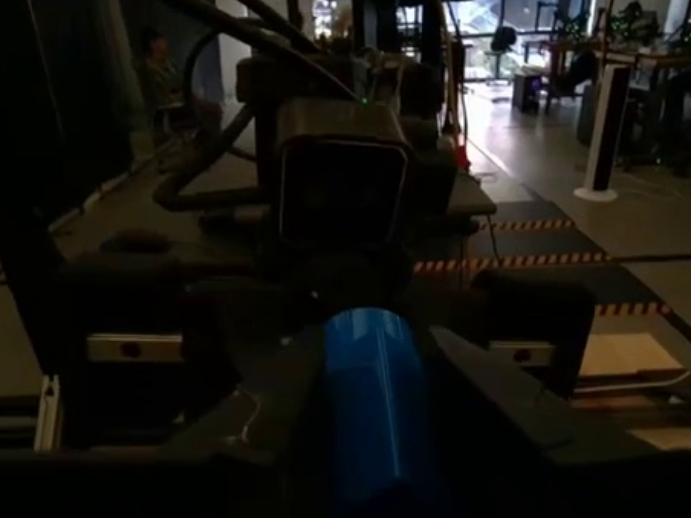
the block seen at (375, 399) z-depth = 0.3 feet
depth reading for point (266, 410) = 0.2 feet
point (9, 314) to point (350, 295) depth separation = 7.6 feet
